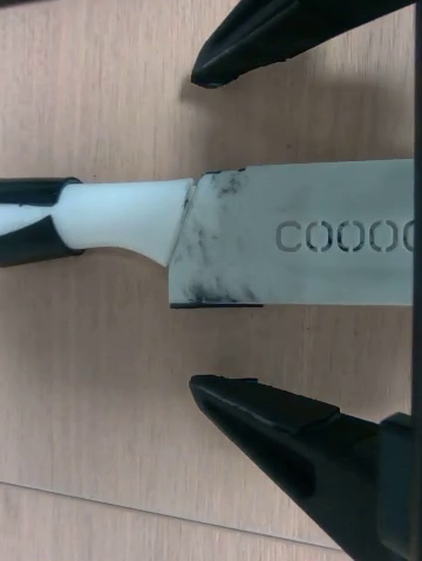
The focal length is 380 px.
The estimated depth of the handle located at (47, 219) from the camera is fourteen centimetres.
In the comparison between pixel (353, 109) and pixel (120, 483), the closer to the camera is pixel (353, 109).
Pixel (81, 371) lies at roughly seventeen centimetres from the camera.
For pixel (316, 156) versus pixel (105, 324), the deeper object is pixel (105, 324).
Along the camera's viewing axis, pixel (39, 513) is eighteen centimetres out.
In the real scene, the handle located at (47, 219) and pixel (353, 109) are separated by twelve centimetres, point to point.
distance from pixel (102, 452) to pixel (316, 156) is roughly fifteen centimetres
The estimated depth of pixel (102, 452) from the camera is seventeen centimetres.
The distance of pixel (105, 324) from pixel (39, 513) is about ten centimetres.
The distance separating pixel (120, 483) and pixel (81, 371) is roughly five centimetres.
